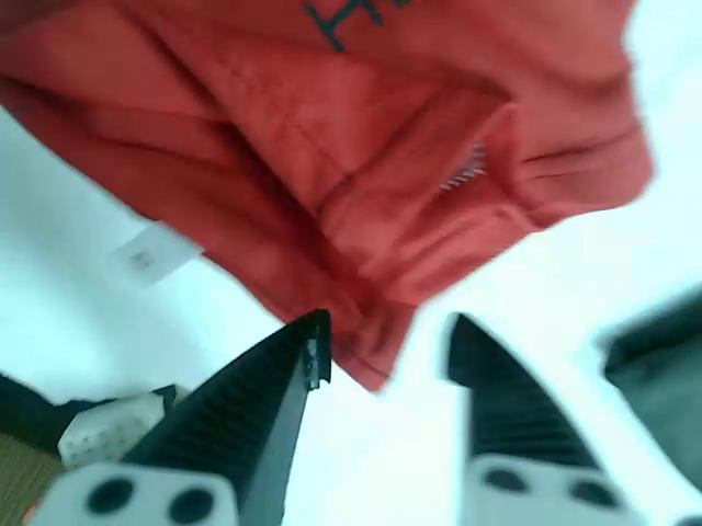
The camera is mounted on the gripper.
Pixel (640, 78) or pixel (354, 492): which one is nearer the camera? pixel (640, 78)
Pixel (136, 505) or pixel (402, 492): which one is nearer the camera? pixel (136, 505)
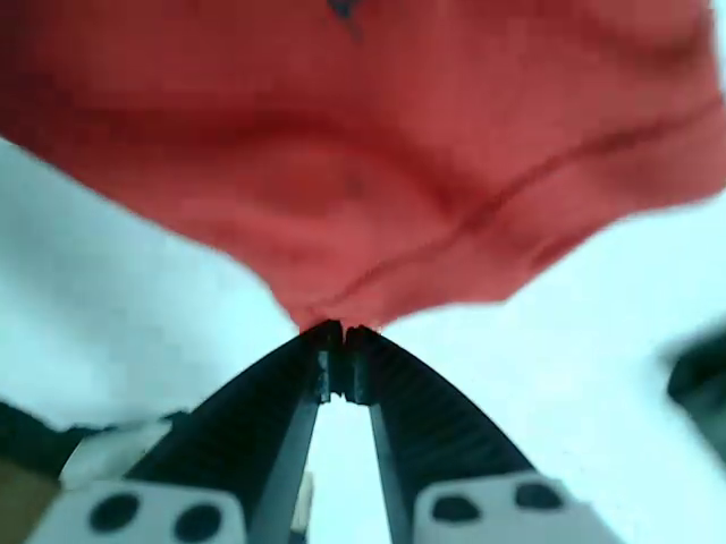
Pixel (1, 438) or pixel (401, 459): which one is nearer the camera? pixel (401, 459)
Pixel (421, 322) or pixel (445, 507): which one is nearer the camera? pixel (445, 507)
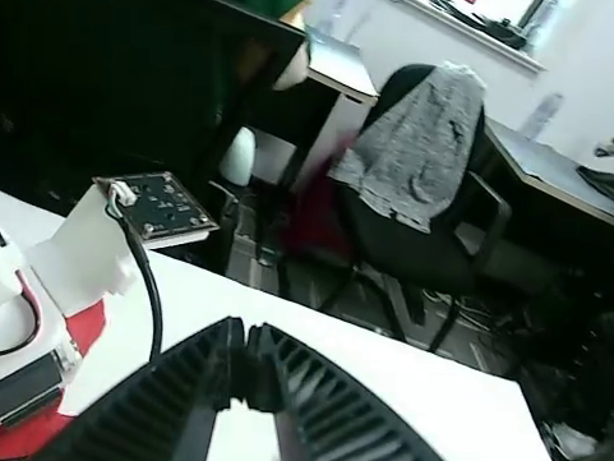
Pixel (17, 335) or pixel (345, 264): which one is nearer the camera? pixel (17, 335)
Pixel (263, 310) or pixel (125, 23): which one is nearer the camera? pixel (263, 310)
